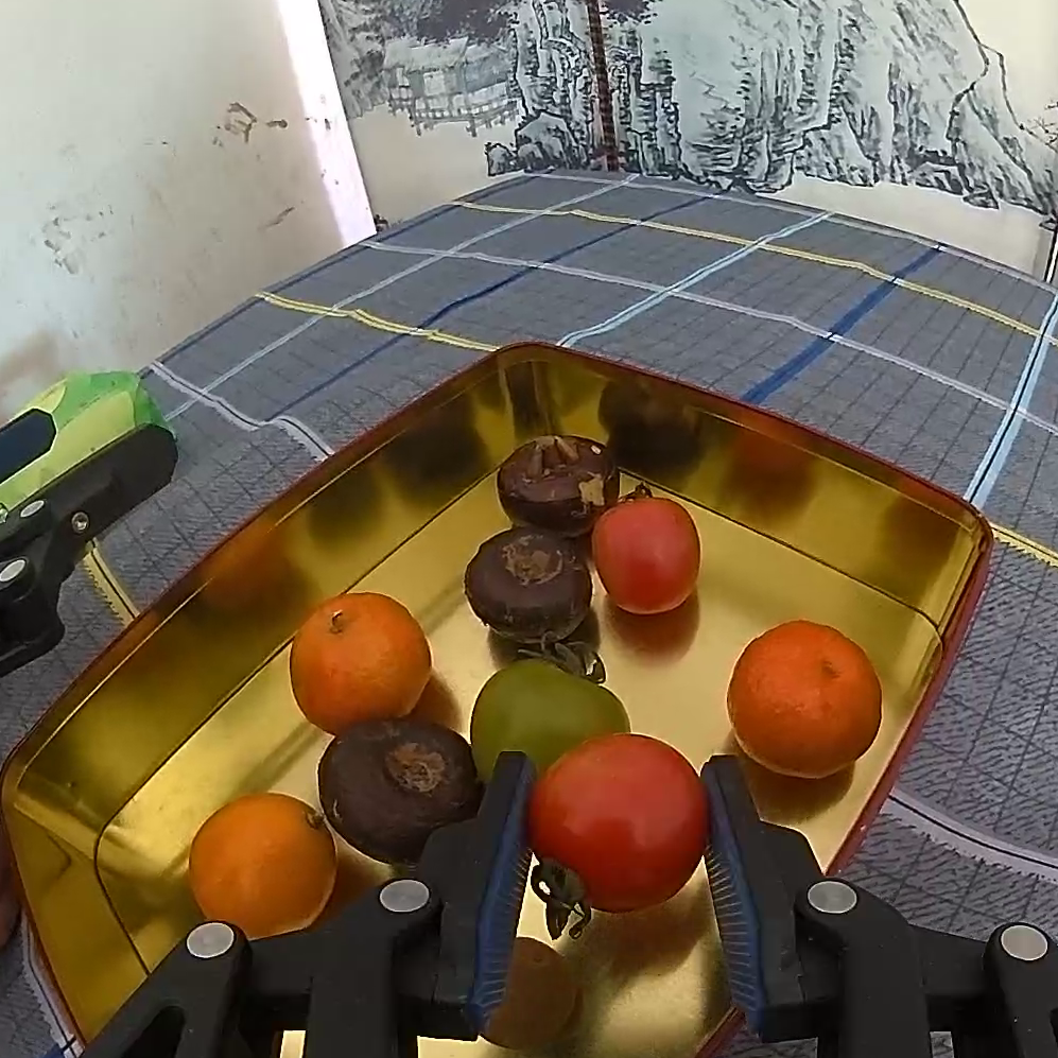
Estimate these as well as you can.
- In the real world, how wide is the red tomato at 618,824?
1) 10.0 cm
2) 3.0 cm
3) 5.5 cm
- 2) 3.0 cm
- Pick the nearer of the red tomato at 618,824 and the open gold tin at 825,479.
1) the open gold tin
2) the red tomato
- 2) the red tomato
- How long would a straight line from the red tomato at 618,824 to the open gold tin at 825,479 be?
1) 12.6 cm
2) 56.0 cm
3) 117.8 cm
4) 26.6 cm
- 1) 12.6 cm
